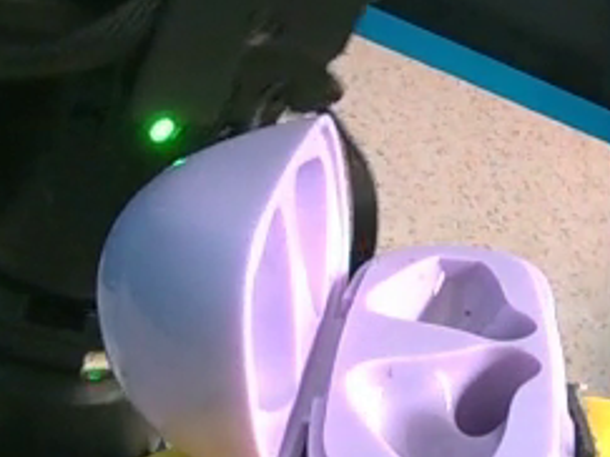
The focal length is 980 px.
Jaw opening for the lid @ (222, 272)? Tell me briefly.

Approximately 0.020 m.

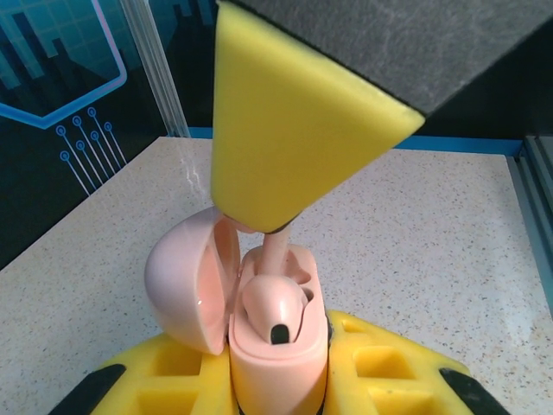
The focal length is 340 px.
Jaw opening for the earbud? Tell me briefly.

Approximately 0.012 m.

